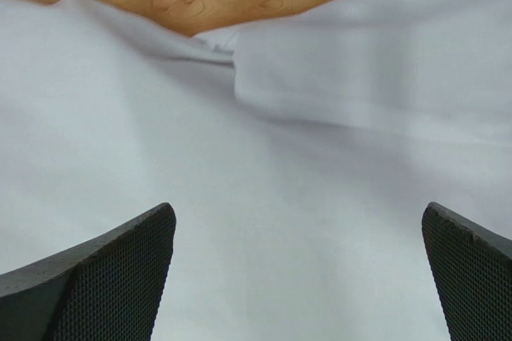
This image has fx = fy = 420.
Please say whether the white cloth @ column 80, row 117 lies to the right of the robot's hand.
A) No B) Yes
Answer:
A)
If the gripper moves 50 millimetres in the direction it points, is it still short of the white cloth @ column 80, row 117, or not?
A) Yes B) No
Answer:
A)
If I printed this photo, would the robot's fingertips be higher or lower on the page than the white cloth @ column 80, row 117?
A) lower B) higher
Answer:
A)
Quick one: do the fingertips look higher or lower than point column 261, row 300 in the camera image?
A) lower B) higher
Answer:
B)
